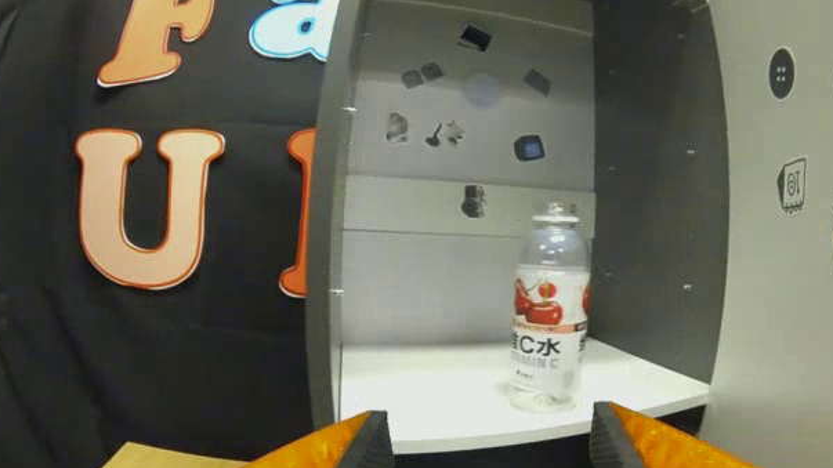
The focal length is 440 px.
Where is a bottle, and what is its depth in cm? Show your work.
Pixel: (551, 279)
Edges: (514, 305), (585, 307)
Span in the image = √((585 − 514)² + (307 − 305)²) = 71 px
Real span ≈ 6.0 cm
Depth = focal length × real span / span in the image = 440 × 6.0 / 71 = 37.2 cm
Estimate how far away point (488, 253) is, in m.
0.622
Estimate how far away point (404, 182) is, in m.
0.582
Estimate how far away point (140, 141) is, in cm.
57.2
